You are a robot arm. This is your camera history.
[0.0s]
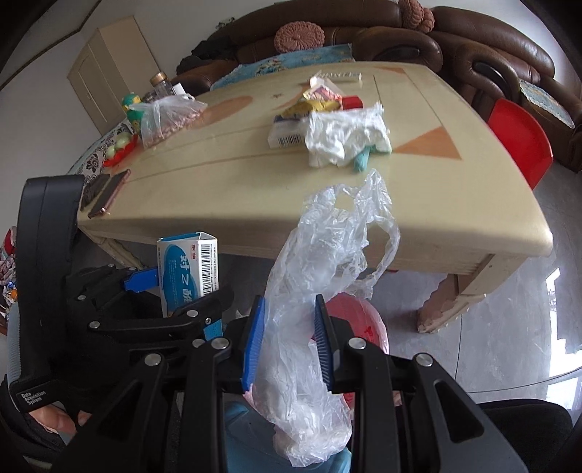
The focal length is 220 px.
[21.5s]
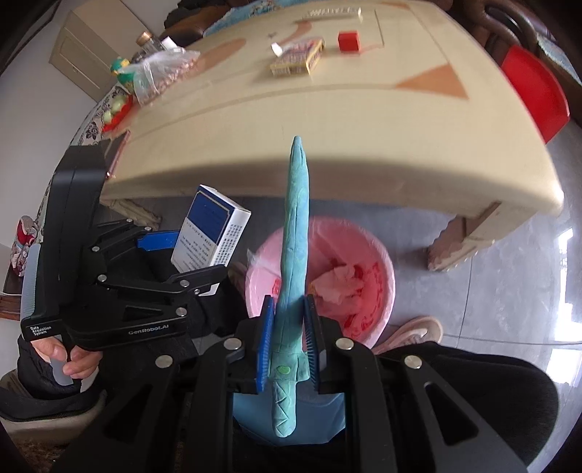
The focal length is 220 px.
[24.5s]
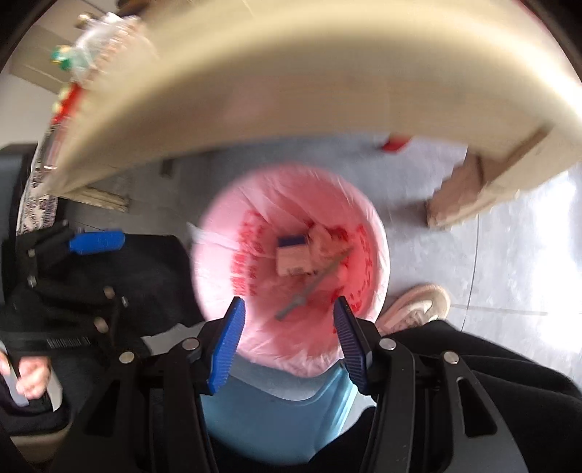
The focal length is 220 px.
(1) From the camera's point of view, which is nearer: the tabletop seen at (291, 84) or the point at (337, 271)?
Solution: The tabletop seen at (291, 84), by the look of it.
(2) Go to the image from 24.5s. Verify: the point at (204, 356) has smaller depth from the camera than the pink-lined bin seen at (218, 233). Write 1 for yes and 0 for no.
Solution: 1
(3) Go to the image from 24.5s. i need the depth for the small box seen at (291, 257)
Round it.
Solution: Around 17 in.
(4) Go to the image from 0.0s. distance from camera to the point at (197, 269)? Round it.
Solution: 6 in from the camera.
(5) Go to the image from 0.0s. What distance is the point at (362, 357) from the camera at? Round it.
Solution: 3 in, roughly.
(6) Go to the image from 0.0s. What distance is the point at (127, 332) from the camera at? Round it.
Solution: Estimated at 3 in.
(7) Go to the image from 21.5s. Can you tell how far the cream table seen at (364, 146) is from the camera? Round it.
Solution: It's about 7 in away.
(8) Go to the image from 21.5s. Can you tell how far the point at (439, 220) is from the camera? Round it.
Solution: 22 in from the camera.
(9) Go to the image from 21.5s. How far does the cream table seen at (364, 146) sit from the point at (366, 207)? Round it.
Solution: Best guess: 20 in.
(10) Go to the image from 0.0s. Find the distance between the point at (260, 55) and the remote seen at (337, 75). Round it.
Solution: About 55 in apart.
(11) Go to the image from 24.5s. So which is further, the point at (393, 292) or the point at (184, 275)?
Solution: The point at (393, 292), it's more distant.
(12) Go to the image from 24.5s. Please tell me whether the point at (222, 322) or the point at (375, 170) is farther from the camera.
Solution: The point at (375, 170) is the farther one.
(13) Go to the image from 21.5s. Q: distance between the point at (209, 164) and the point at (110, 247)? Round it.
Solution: Around 6 in, point to point.
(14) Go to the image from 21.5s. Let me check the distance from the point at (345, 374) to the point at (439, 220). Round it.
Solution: Around 26 in, point to point.
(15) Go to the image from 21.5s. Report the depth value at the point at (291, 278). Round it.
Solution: 5 in.
